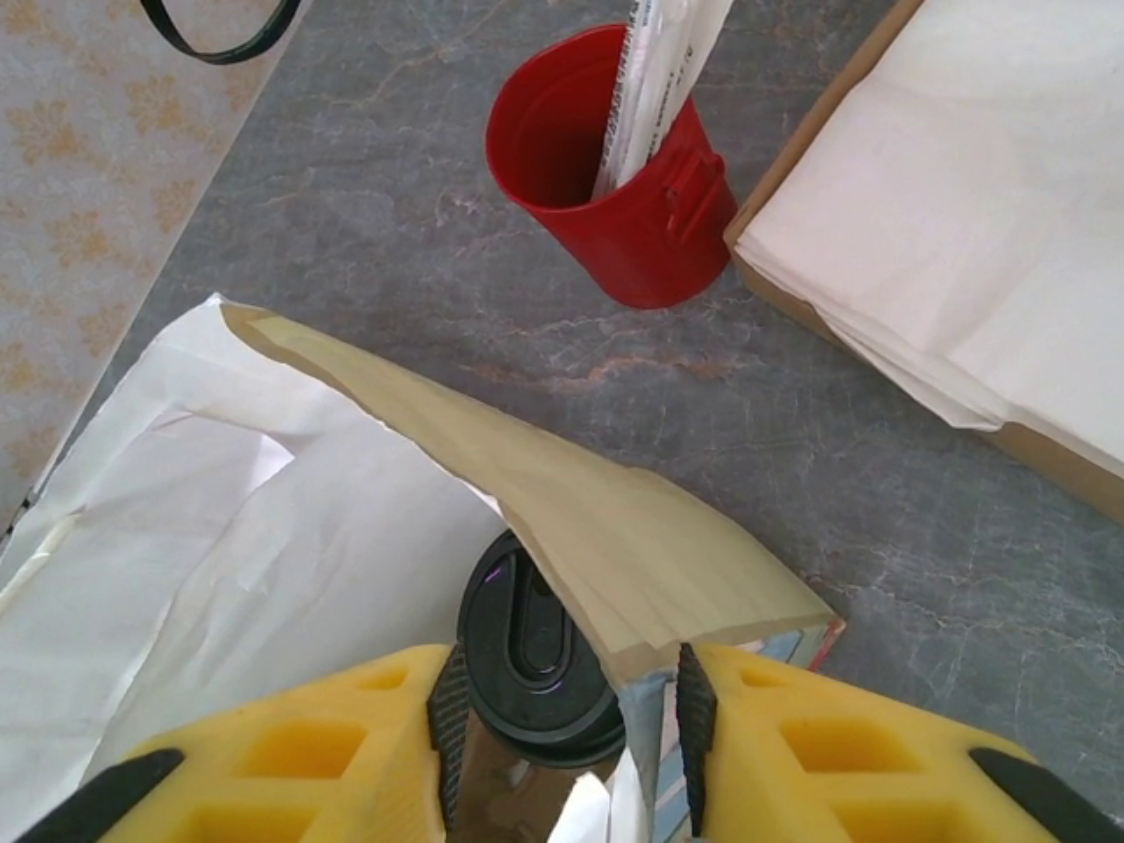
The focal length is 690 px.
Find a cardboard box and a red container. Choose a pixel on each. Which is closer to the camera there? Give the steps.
Cardboard box: pixel (1098, 487), depth ≈ 26.0 cm
Red container: pixel (650, 244), depth ≈ 32.4 cm
Compare the depths: 26.0 < 32.4
Closer to the camera: cardboard box
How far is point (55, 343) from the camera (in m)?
0.65
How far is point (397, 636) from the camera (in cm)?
25.9
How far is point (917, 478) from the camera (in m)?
0.31
